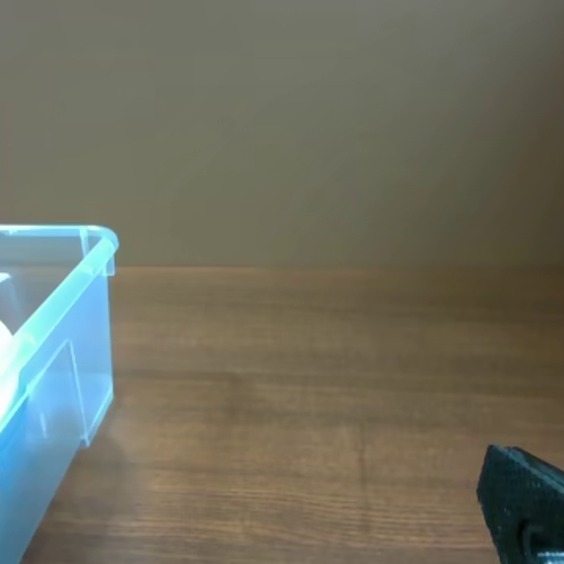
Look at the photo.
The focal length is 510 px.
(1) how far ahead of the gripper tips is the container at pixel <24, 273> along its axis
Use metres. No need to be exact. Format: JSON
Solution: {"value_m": 0.29}
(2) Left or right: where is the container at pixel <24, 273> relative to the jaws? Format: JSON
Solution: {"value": "left"}
